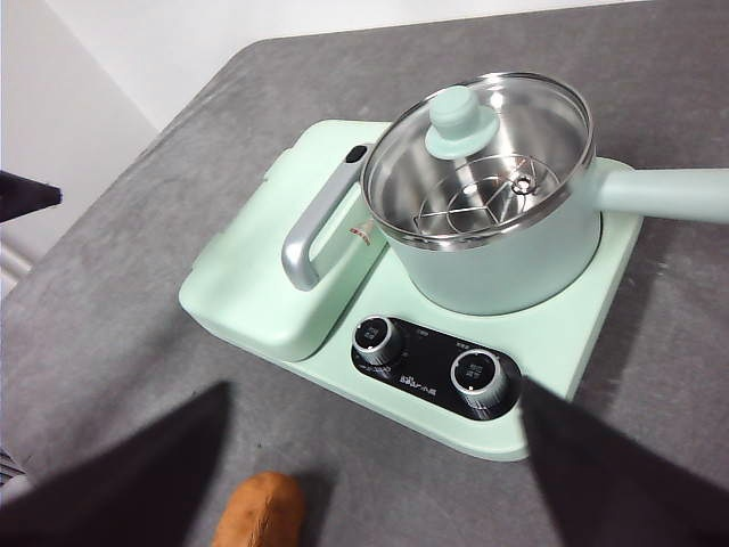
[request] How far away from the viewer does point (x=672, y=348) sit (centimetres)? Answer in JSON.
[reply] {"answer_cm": 35.8}
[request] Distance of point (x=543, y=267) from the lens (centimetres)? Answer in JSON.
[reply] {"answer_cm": 33.2}
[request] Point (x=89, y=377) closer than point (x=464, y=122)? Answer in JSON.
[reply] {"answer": false}
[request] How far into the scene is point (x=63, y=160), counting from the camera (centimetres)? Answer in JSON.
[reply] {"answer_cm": 141.0}
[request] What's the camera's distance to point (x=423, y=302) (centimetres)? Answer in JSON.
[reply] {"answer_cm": 39.7}
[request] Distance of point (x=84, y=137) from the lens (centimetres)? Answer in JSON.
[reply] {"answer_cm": 144.4}
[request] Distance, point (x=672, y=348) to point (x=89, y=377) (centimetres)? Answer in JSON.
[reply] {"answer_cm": 58.8}
